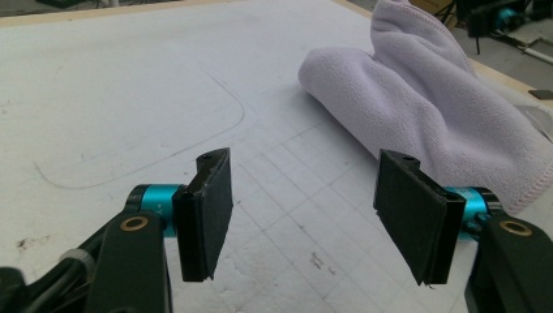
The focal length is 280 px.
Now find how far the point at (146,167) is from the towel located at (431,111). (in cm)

19.4 cm.

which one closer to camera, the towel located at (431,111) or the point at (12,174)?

The point at (12,174).

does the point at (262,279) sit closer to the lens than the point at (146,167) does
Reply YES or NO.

YES.

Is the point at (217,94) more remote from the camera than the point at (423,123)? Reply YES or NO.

YES.

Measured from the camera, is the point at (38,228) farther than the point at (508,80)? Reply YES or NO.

NO.

